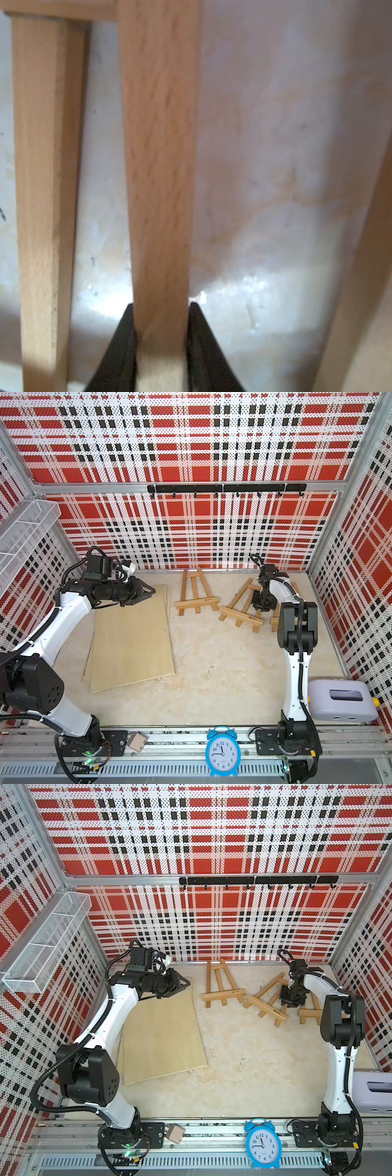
<question>Verify: the surface at (329, 281) has smaller depth from the camera than the surface at (70, 216).</question>
<answer>no</answer>
<question>Camera distance of the surface at (263, 168) in mm? Roughly is fine.</question>
<answer>93 millimetres</answer>
<question>How far is the surface at (51, 317) located from the surface at (70, 216) in mm? Roughly is fine.</question>
<answer>46 millimetres</answer>
<question>Where along the depth axis is the surface at (51, 317), counting from the camera in mm? Roughly is fine.</question>
<answer>91 millimetres</answer>
<question>Find the real distance, not the image one, between the surface at (329, 281) and the surface at (339, 188). In mm, please. Roughly is fine.</question>
<answer>39 millimetres</answer>
